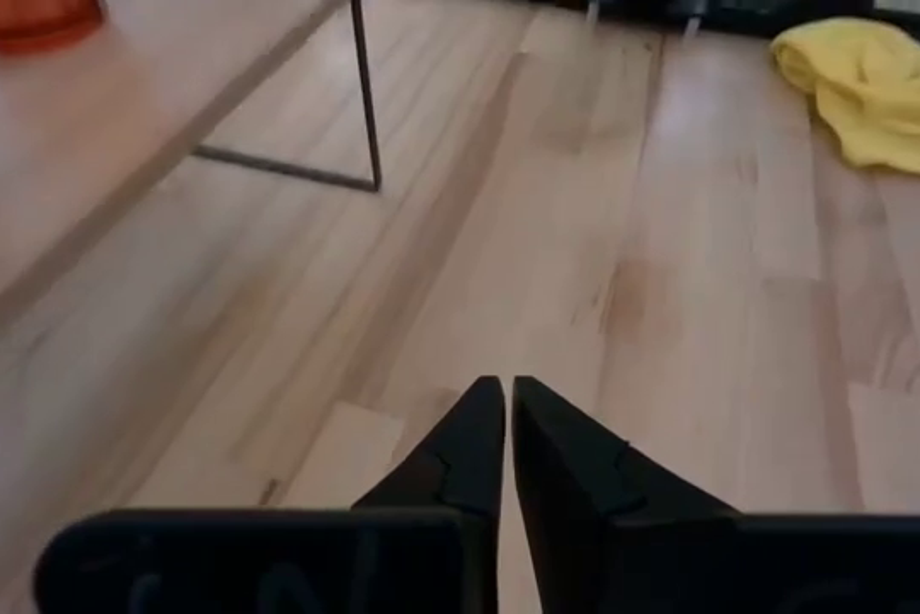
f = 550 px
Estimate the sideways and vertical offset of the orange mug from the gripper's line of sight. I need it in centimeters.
left 20.6 cm / up 9.1 cm
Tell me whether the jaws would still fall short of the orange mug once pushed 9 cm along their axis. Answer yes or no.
yes
